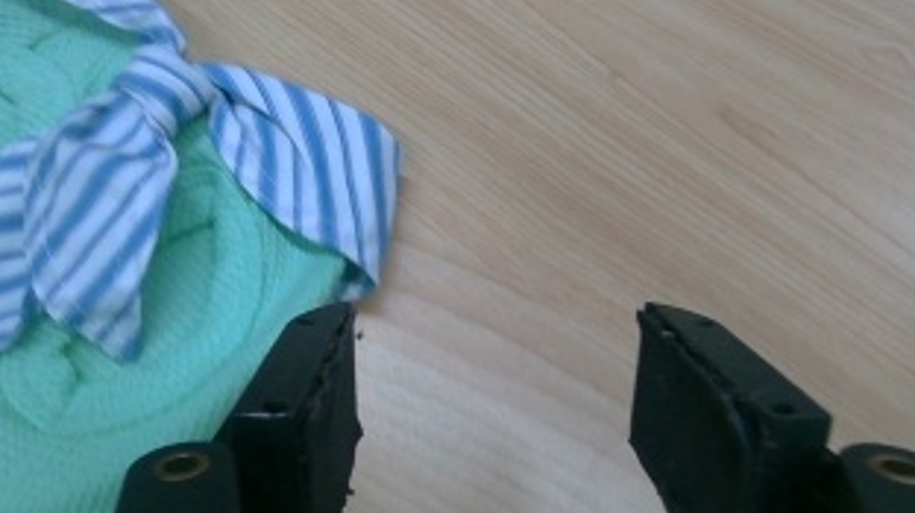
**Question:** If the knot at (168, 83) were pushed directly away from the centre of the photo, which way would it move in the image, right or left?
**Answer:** Left.

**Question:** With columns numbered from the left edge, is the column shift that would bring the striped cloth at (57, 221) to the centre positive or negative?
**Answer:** Positive.

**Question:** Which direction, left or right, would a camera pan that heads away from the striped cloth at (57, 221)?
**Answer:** Right.

